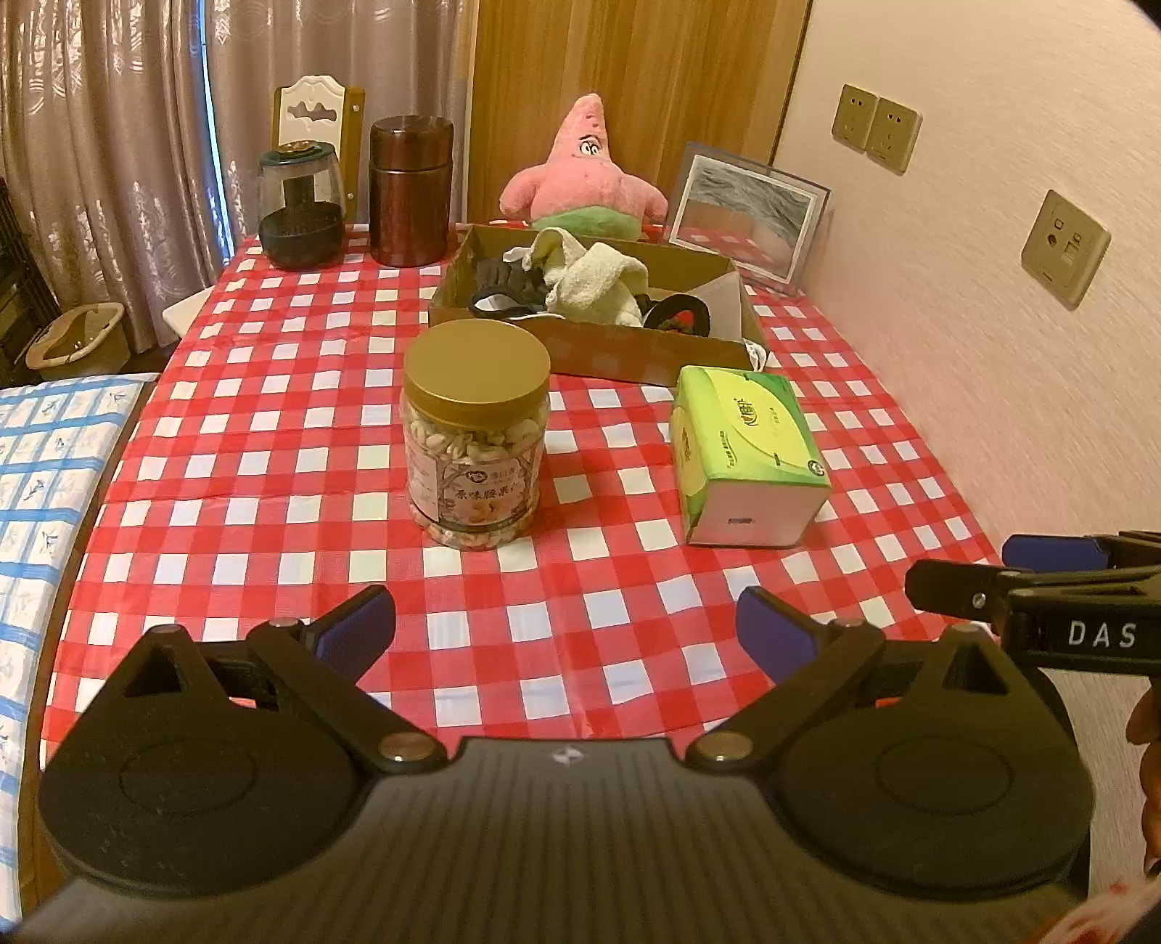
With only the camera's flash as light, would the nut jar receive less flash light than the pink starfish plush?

No.

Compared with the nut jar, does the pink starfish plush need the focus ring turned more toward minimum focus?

No.

